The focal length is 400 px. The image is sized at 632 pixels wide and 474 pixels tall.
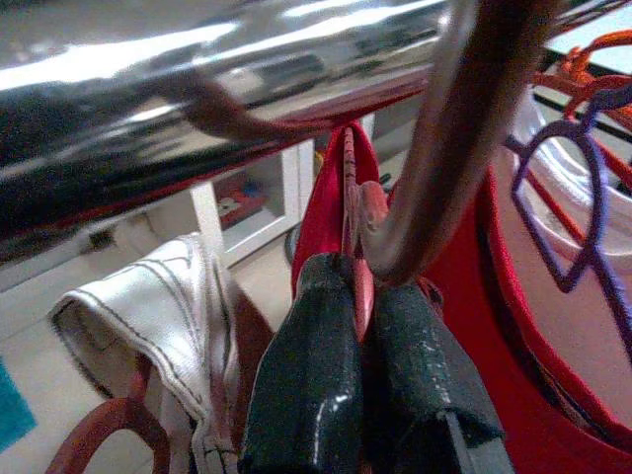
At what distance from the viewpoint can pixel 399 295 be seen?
6.8cm

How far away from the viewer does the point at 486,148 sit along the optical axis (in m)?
0.055

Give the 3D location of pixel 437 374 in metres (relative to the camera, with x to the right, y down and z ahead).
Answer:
(0.017, 0.020, 0.057)

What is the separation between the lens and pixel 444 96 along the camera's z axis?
2.10 inches

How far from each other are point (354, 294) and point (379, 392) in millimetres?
18

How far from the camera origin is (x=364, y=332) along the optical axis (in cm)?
6.8

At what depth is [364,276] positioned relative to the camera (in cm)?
7.5

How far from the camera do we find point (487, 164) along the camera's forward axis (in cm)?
5.7

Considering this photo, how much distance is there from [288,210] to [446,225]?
102.0 cm

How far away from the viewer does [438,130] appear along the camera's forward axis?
55mm

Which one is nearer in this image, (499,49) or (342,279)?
(499,49)

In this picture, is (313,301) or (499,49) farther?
(313,301)

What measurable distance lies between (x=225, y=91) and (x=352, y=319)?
0.148ft

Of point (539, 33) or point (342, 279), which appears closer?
point (539, 33)

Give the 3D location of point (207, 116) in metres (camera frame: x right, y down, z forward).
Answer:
(-0.019, -0.020, 0.069)

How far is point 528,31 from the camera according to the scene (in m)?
0.048

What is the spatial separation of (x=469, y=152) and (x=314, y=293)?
0.113ft

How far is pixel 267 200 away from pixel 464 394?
1080 millimetres

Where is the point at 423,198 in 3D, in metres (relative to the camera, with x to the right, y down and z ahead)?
(0.015, -0.005, 0.059)

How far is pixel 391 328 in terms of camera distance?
6.4cm
